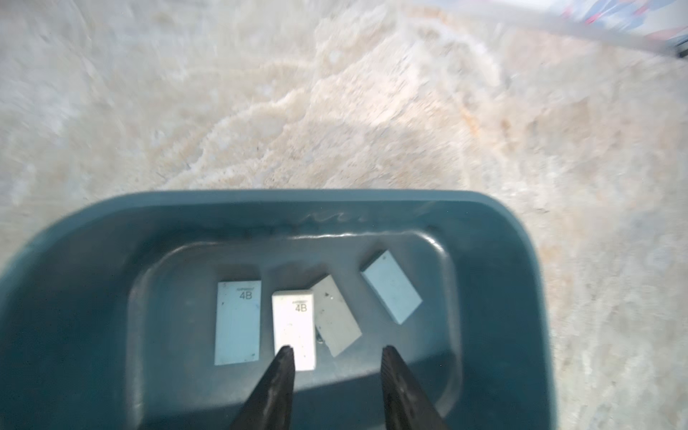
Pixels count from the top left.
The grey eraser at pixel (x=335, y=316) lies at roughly 15.9 centimeters from the camera.
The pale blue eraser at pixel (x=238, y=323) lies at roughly 14.2 centimeters from the camera.
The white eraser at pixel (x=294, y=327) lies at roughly 14.5 centimeters from the camera.
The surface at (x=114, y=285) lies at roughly 12.1 centimeters from the camera.
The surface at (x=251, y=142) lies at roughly 16.6 centimeters from the camera.
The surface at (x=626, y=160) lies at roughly 28.1 centimeters from the camera.
